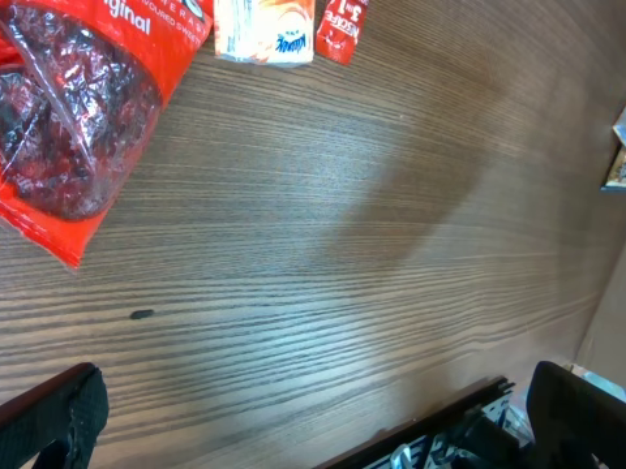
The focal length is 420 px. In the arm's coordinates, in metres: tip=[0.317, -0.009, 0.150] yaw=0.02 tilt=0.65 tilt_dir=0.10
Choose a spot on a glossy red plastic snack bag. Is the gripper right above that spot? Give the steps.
Glossy red plastic snack bag: pixel (43, 117)
Going straight down, the gripper lands at: (121, 197)
Error right in the picture ≈ -0.029 m
Error up in the picture ≈ 0.048 m
Picture right, in the arm's axes = (cos(yaw), sin(yaw)) = (cos(0.02), sin(0.02)) = (1.000, 0.020)
Picture up, in the arm's axes = (-sin(yaw), cos(yaw)) = (-0.020, 1.000)
Move = error right · picture right + error up · picture up = -0.029 · (1.000, 0.020) + 0.048 · (-0.020, 1.000) = (-0.030, 0.047) m
Goal = tip + move = (0.317, -0.009) + (-0.030, 0.047) = (0.287, 0.038) m
Length of the move = √((-0.030)² + 0.047²) = 0.056 m
Lined up (within 0.02 m)? 0.056 ≥ 0.02, so no
